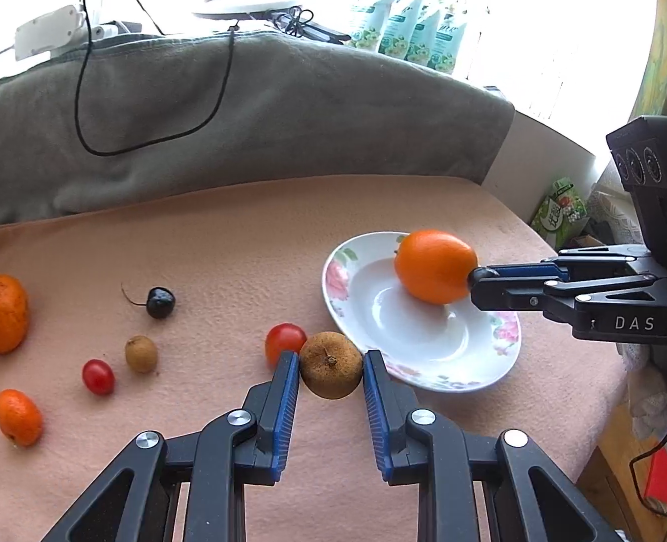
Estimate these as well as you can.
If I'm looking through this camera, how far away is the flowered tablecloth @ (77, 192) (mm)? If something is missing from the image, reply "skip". skip
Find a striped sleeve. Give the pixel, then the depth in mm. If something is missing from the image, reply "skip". skip
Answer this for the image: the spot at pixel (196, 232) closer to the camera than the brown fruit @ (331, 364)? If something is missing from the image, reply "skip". Nope
